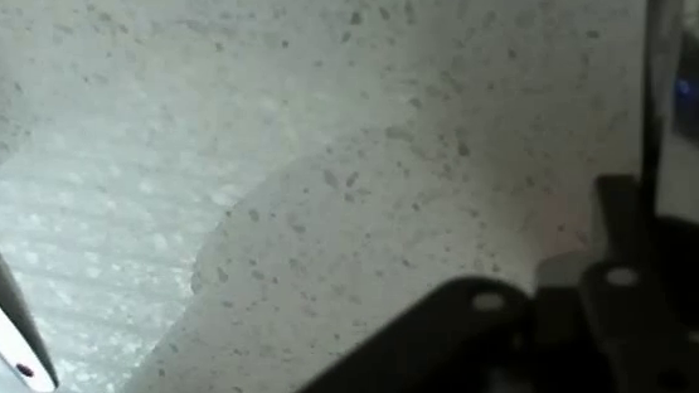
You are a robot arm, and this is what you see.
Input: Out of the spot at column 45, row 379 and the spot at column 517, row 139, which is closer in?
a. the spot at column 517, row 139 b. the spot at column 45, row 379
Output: a
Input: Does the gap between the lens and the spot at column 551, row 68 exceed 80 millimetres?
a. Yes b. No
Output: a
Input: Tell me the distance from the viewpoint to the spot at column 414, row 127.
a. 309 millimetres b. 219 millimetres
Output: b
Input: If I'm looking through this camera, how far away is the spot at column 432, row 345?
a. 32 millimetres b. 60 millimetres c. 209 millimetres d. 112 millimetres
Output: d
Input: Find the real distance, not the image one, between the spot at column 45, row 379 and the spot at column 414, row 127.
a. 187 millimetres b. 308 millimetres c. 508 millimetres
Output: a
